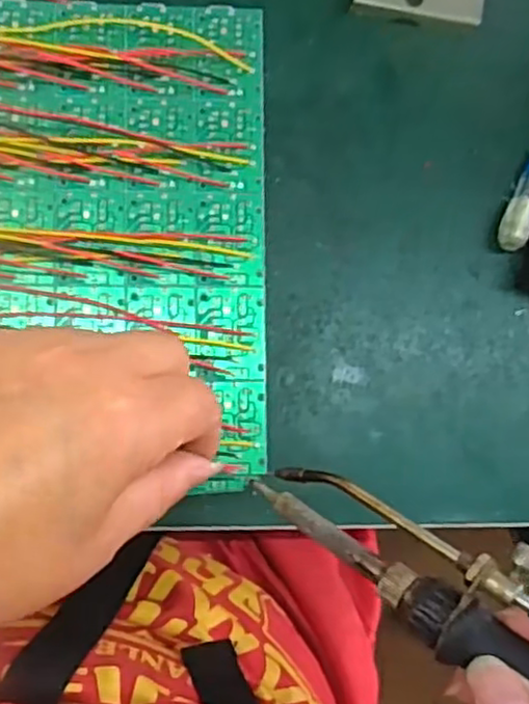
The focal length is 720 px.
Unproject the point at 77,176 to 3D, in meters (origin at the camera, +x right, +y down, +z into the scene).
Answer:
(-0.069, -0.064, 0.262)

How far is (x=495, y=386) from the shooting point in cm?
36.3

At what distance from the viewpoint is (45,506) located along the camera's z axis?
0.171 m

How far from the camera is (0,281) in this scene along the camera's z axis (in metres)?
0.253

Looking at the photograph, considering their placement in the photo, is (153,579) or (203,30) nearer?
(203,30)

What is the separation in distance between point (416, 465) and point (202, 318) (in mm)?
143

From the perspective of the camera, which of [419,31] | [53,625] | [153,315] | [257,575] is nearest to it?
[153,315]

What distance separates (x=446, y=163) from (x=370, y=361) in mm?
105

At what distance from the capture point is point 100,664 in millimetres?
278

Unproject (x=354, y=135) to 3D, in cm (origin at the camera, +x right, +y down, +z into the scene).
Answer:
(4.2, -10.4, 36.6)

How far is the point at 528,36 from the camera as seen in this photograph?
1.273ft

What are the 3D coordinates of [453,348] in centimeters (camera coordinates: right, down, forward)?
(8.9, -0.1, 36.0)

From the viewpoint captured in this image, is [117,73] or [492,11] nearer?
[117,73]

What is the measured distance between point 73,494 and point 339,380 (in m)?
0.192

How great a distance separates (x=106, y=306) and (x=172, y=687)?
0.160 m

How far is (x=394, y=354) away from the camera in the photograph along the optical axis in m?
0.353

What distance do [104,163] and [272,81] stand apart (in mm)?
127

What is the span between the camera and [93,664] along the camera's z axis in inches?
10.92

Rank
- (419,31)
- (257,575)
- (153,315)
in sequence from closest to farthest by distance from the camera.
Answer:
(153,315)
(419,31)
(257,575)

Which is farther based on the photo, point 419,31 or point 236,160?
point 419,31

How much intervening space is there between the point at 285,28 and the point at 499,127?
0.381 ft

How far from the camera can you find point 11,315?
25.1cm

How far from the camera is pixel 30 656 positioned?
0.274 metres
